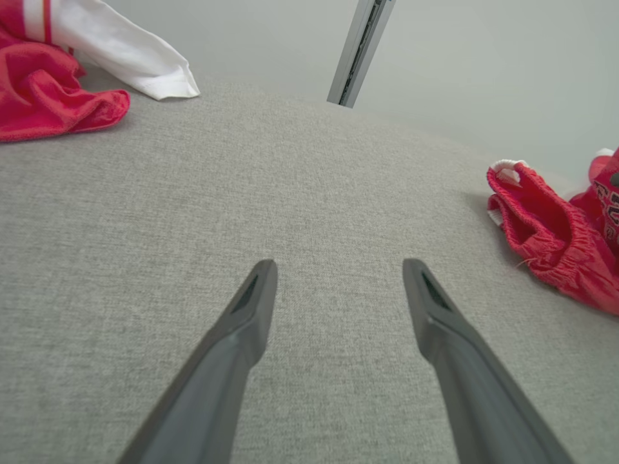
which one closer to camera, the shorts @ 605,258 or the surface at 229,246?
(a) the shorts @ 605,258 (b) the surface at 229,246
(b) the surface at 229,246
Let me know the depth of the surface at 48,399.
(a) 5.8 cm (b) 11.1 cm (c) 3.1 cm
(b) 11.1 cm
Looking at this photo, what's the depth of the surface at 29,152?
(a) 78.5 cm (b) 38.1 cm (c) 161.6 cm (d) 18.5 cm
(d) 18.5 cm
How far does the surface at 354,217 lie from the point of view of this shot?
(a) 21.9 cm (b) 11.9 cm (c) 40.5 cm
(a) 21.9 cm
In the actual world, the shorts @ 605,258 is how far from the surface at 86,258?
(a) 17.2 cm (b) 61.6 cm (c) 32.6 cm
(c) 32.6 cm
